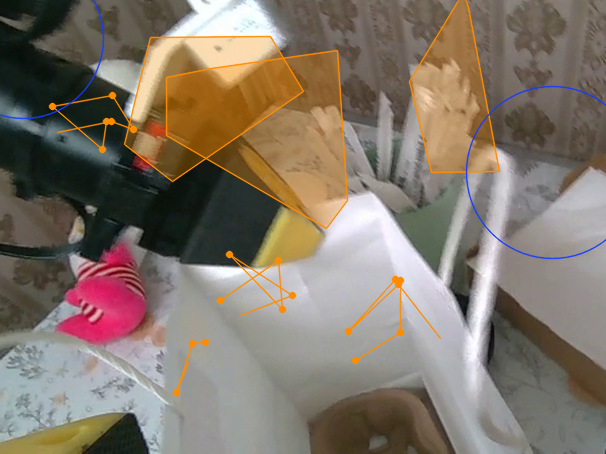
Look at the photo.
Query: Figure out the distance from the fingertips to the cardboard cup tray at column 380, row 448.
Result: 13.5 inches.
